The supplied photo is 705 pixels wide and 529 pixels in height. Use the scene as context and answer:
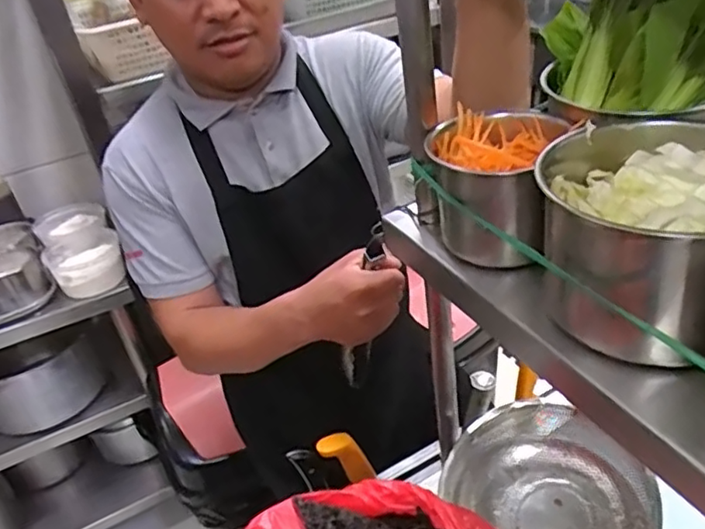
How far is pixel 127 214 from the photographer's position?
0.813m

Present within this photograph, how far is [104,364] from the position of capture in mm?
1467

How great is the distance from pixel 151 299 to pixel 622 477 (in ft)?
2.048

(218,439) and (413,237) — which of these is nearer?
(413,237)

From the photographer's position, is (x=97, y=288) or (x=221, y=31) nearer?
(x=221, y=31)

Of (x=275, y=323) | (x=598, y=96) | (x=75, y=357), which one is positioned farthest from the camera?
(x=75, y=357)

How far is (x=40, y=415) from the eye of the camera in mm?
1400

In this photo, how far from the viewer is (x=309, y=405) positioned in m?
1.139

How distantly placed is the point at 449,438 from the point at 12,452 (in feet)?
3.682

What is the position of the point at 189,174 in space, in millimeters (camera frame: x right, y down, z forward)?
(-209, -115, 795)

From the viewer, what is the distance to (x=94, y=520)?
166.6cm

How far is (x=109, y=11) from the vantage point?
1.251m

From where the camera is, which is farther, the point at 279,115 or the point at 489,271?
the point at 279,115

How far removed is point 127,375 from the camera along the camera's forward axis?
1.478 meters

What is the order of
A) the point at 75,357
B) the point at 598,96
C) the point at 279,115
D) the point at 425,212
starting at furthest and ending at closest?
the point at 75,357
the point at 279,115
the point at 425,212
the point at 598,96

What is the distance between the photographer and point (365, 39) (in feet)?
2.650

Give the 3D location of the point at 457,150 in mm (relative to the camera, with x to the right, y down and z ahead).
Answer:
(86, -93, 494)

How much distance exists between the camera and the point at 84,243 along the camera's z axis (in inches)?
52.27

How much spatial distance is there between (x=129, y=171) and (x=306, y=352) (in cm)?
47.0

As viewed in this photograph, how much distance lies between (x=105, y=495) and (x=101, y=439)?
0.184m

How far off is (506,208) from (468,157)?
6.0 cm

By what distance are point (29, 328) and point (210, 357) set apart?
0.640 m

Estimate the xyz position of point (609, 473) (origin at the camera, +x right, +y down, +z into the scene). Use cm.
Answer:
(29.2, 23.7, 66.9)
